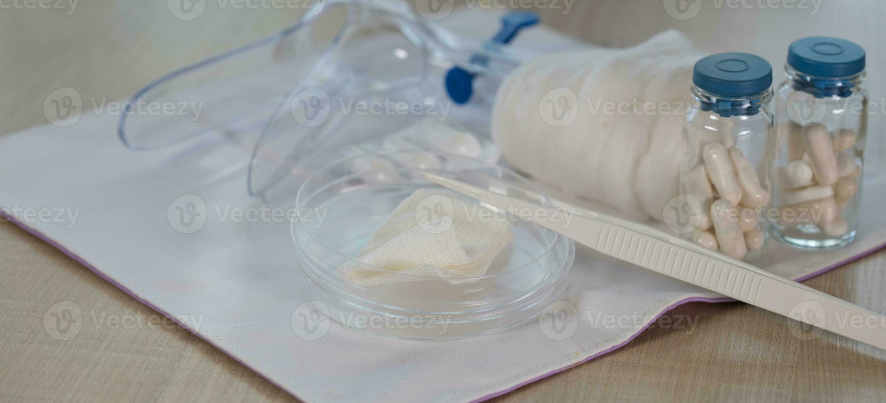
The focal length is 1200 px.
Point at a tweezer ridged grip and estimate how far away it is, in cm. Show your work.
Position in the image: (679, 263)
Edges: (600, 235), (761, 291)
Size in pixels = sqrt((761 - 600)^2 + (291 - 235)^2) = 170 px
Actual size ≈ 5.5 cm
Depth = focal length * actual size / size in pixels = 1200 * 5.5 / 170 = 38.8 cm
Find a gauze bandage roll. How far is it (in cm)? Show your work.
Position in the image: (602, 122)
Edges: (492, 131), (685, 115)
Size in pixels = sqrt((685 - 492)^2 + (131 - 115)^2) = 194 px
Actual size ≈ 7.1 cm
Depth = focal length * actual size / size in pixels = 1200 * 7.1 / 194 = 43.9 cm
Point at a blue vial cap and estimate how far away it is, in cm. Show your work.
Position in the image: (733, 75)
Edges: (692, 73), (771, 75)
Size in pixels = sqrt((771 - 692)^2 + (75 - 73)^2) = 79 px
Actual size ≈ 2.5 cm
Depth = focal length * actual size / size in pixels = 1200 * 2.5 / 79 = 38.0 cm
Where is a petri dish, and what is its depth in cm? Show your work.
Position in the image: (419, 297)
Edges: (291, 222), (563, 283)
Size in pixels = sqrt((563 - 291)^2 + (283 - 222)^2) = 279 px
Actual size ≈ 9.3 cm
Depth = focal length * actual size / size in pixels = 1200 * 9.3 / 279 = 40.0 cm
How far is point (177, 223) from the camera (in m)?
0.448
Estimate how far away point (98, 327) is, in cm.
39.3
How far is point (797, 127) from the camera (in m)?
0.419
